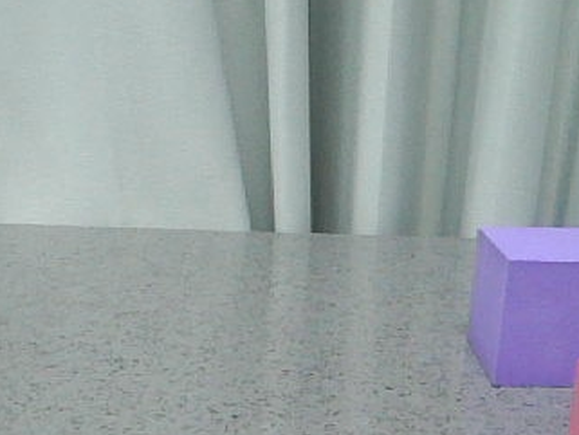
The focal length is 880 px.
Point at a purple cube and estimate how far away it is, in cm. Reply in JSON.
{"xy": [558, 291], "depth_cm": 38.6}
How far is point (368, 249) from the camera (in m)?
0.613
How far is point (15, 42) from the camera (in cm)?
59.8
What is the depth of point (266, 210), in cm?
66.2
